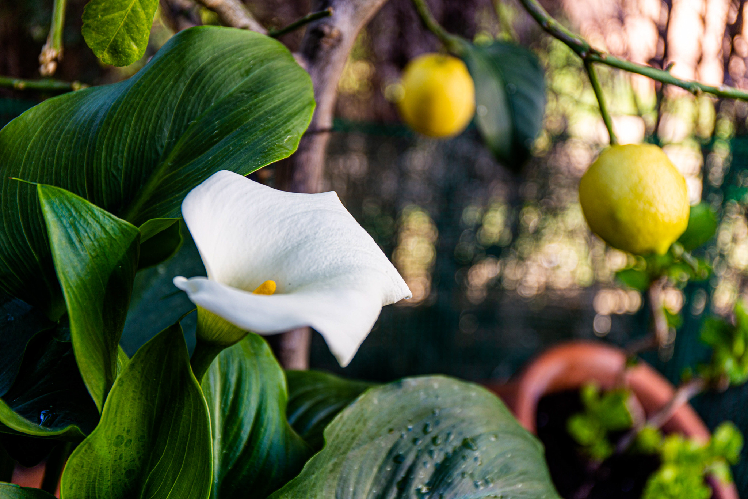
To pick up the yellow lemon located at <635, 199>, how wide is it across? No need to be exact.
7 cm
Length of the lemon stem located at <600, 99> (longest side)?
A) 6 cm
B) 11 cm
A)
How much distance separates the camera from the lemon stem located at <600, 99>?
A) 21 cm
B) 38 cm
B)
